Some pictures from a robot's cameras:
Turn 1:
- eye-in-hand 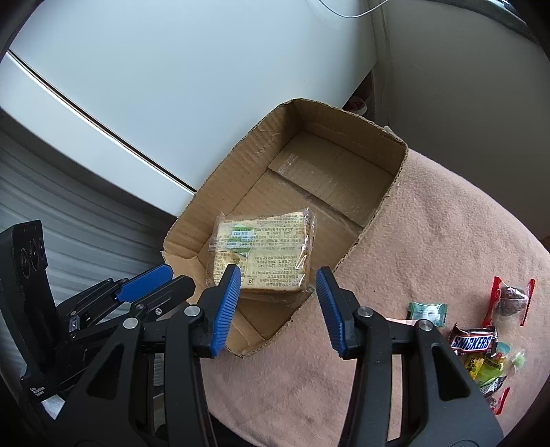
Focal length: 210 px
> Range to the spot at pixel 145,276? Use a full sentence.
The spot at pixel 145,276 has a depth from the camera of 15.7 centimeters.
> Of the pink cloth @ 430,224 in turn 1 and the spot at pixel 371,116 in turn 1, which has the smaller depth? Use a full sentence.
Comparing the pink cloth @ 430,224 in turn 1 and the spot at pixel 371,116 in turn 1, the smaller distance from the camera belongs to the pink cloth @ 430,224 in turn 1.
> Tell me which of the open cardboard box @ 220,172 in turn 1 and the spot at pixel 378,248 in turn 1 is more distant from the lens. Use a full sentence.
When the open cardboard box @ 220,172 in turn 1 and the spot at pixel 378,248 in turn 1 are compared by camera distance, the farther is the open cardboard box @ 220,172 in turn 1.
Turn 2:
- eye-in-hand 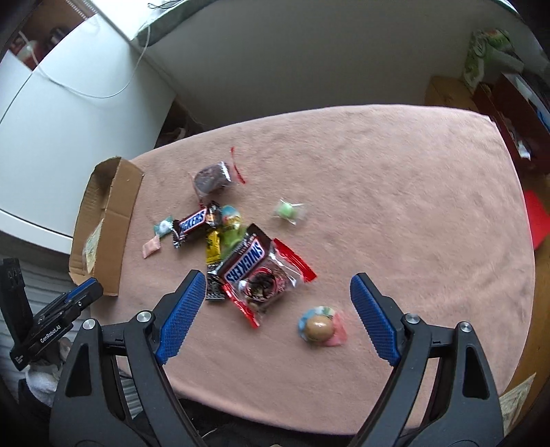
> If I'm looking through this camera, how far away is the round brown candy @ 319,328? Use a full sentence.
Measured from the camera, the round brown candy @ 319,328 is 17.2 centimeters away.
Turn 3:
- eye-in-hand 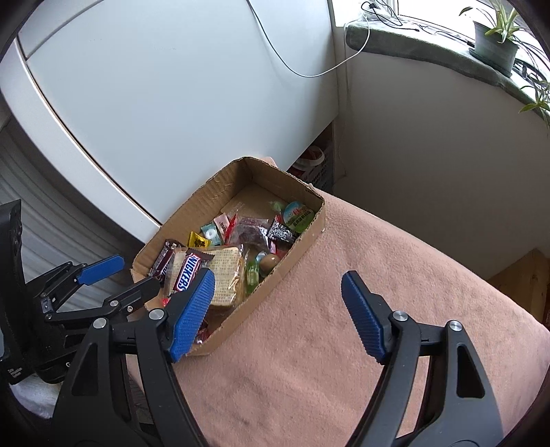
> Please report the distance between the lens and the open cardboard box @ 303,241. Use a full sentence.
The open cardboard box @ 303,241 is at a depth of 28.5 centimeters.
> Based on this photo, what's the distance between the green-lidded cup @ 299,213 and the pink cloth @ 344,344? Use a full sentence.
In the real scene, the green-lidded cup @ 299,213 and the pink cloth @ 344,344 are separated by 20.8 centimeters, point to point.
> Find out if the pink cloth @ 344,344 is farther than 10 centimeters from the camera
Yes.
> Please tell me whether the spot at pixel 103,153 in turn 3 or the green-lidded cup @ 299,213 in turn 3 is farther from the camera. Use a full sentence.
Given the spot at pixel 103,153 in turn 3 and the green-lidded cup @ 299,213 in turn 3, the farther one from the lens is the green-lidded cup @ 299,213 in turn 3.
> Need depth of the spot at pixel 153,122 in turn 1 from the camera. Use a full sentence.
The photo places the spot at pixel 153,122 in turn 1 at a depth of 17.8 centimeters.
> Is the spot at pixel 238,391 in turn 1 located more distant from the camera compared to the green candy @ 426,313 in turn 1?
Yes.
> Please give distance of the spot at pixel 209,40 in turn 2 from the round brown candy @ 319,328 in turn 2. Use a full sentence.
The spot at pixel 209,40 in turn 2 and the round brown candy @ 319,328 in turn 2 sit about 73.6 centimeters from each other.
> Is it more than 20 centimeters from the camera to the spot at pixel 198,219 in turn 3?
Yes.
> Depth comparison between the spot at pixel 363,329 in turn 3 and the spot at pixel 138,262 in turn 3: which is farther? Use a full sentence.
Ranking the spot at pixel 363,329 in turn 3 and the spot at pixel 138,262 in turn 3 by depth, the farther comes out as the spot at pixel 138,262 in turn 3.
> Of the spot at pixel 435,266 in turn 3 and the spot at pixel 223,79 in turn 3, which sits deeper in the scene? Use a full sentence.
Of the two, the spot at pixel 435,266 in turn 3 and the spot at pixel 223,79 in turn 3, the farther is the spot at pixel 223,79 in turn 3.
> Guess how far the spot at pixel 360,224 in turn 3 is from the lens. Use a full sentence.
Looking through the camera, the spot at pixel 360,224 in turn 3 is about 31.9 centimeters away.
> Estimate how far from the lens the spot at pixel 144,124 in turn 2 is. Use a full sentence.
The photo places the spot at pixel 144,124 in turn 2 at a depth of 54.2 centimeters.
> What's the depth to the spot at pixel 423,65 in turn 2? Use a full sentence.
The camera depth at the spot at pixel 423,65 in turn 2 is 44.2 centimeters.
